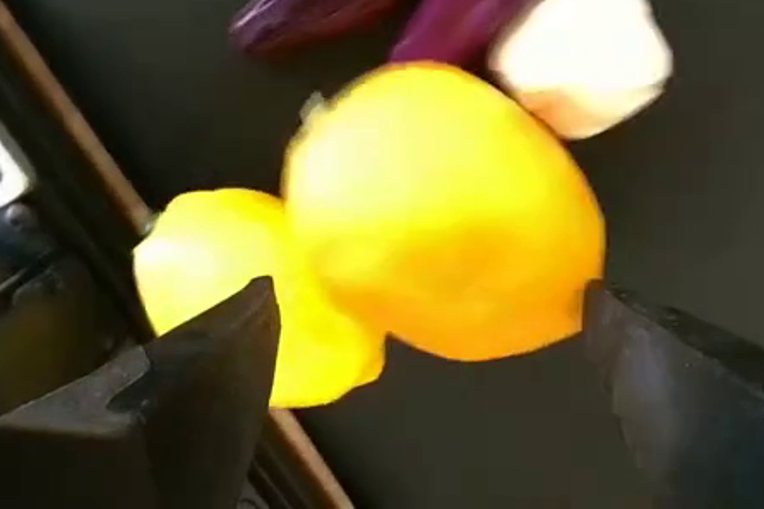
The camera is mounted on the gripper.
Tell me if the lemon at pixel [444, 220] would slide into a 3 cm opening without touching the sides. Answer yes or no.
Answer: No
